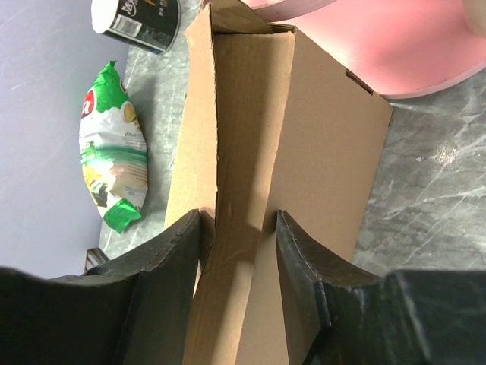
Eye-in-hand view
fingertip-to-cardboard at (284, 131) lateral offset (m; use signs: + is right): +0.021
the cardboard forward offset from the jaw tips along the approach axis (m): 0.024
